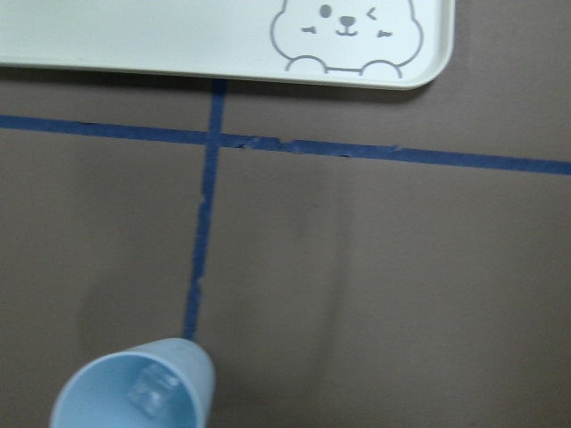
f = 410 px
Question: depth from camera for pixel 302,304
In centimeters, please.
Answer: 29.4 cm, roughly.

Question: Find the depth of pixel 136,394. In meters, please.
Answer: Roughly 0.272 m from the viewpoint.

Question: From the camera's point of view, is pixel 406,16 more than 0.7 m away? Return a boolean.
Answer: False

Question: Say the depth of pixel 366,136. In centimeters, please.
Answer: Close to 30.2 cm.

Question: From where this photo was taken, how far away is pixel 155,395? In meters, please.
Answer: I'd estimate 0.276 m.

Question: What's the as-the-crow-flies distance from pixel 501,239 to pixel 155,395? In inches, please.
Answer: Around 10.4 in.

